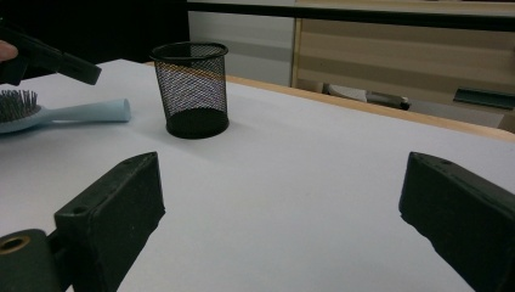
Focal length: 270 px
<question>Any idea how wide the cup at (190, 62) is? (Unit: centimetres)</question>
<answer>about 7.4cm</answer>
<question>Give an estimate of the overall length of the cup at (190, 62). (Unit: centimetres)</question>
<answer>about 12.7cm</answer>
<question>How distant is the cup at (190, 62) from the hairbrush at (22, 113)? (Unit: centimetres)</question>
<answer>about 23.9cm</answer>
